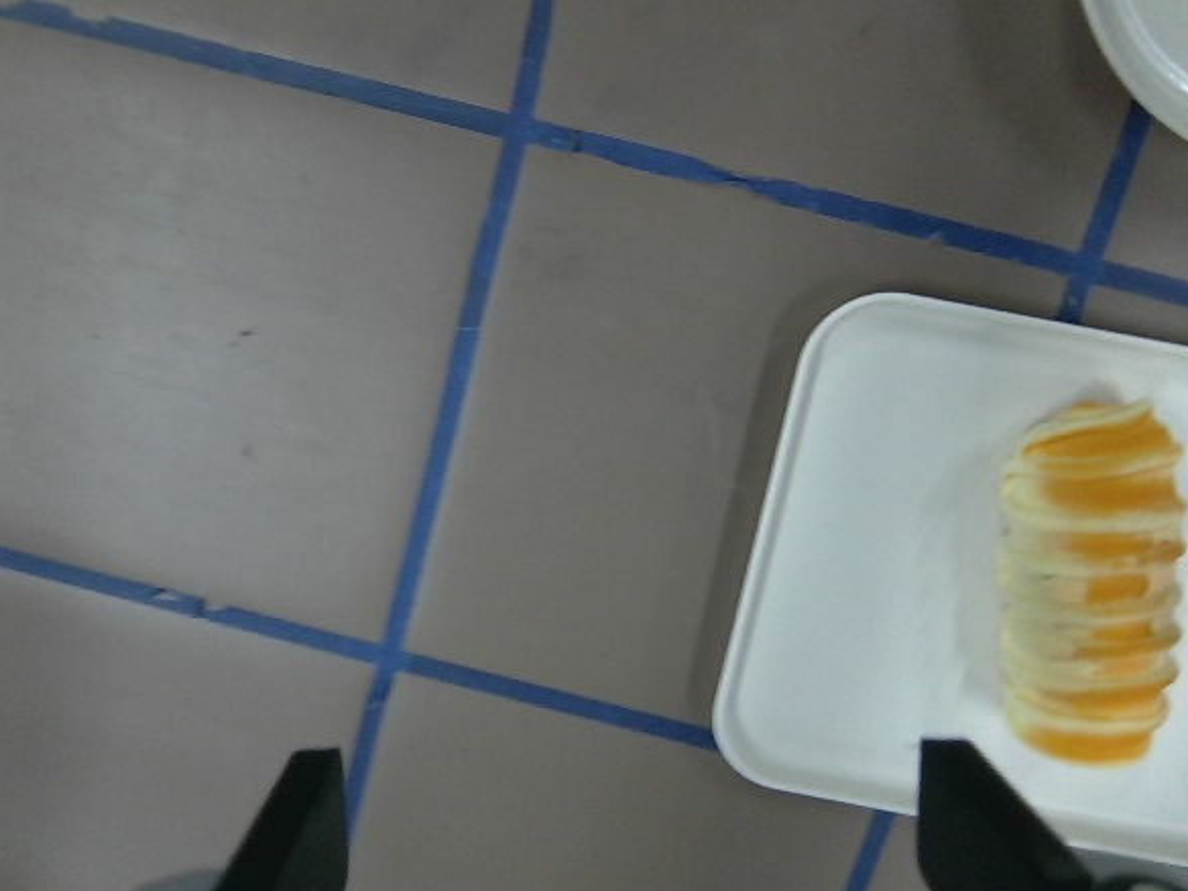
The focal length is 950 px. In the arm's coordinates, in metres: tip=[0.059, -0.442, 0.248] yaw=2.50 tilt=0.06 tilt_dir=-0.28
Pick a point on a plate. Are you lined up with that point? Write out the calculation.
Plate: at (865, 635)
Where the gripper would land: (617, 479)
Gap right in the image ≈ 0.107 m
Gap up in the image ≈ -0.072 m
Image right, in the arm's axes = (cos(yaw), sin(yaw)) = (cos(2.50), sin(2.50)) = (-0.801, 0.598)
Image up, in the arm's axes = (-sin(yaw), cos(yaw)) = (-0.598, -0.801)
Move = gap right × image right + gap up × image up = 0.107 × (-0.801, 0.598) + (-0.072) × (-0.598, -0.801) = (-0.043, 0.122) m
Target = tip + move = (0.059, -0.442) + (-0.043, 0.122) = (0.016, -0.320) m
Distance to move = √((-0.043)² + 0.122²) = 0.129 m
Lined up (within 0.02 m)? 0.129 ≥ 0.02, so no
